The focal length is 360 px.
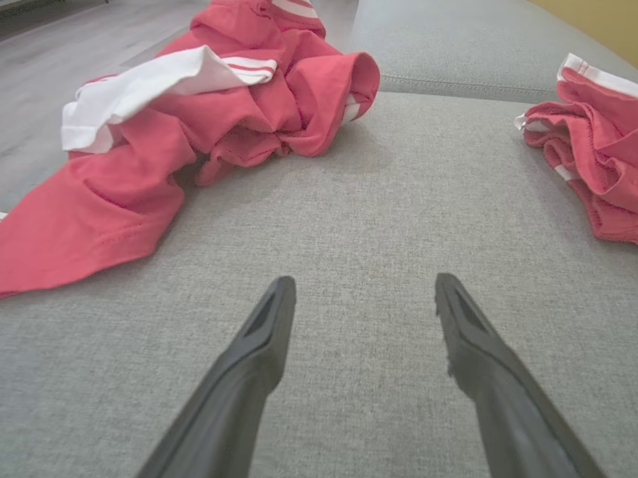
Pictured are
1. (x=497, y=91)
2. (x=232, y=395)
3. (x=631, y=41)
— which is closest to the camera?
(x=232, y=395)

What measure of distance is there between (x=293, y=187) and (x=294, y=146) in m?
0.040

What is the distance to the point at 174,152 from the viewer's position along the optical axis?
7.85 inches

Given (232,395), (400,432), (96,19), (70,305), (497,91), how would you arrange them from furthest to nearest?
1. (96,19)
2. (497,91)
3. (70,305)
4. (400,432)
5. (232,395)

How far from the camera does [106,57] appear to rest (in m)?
1.646

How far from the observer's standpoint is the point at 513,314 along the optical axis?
16.0 centimetres

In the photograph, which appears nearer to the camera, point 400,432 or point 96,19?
point 400,432

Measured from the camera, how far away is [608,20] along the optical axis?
29.84 inches

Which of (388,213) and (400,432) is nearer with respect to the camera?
(400,432)

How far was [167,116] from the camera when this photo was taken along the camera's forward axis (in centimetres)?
20.3

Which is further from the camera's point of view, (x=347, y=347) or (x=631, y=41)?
(x=631, y=41)

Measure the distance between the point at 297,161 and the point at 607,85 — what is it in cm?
23.1

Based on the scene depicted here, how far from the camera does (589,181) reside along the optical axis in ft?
0.604

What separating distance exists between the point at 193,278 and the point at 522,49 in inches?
25.56

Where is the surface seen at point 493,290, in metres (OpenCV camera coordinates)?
(0.088, 0.026, 0.170)

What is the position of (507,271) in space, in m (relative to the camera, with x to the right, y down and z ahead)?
(0.100, 0.017, 0.177)

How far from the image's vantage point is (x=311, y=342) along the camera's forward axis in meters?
0.158

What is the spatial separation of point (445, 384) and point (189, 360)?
110mm

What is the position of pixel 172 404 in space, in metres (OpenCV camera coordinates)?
(-0.059, 0.067, 0.146)

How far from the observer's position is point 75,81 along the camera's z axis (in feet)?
4.700

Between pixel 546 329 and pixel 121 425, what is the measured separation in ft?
0.614

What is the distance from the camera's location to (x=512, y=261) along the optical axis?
181 millimetres

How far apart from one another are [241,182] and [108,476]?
171 millimetres
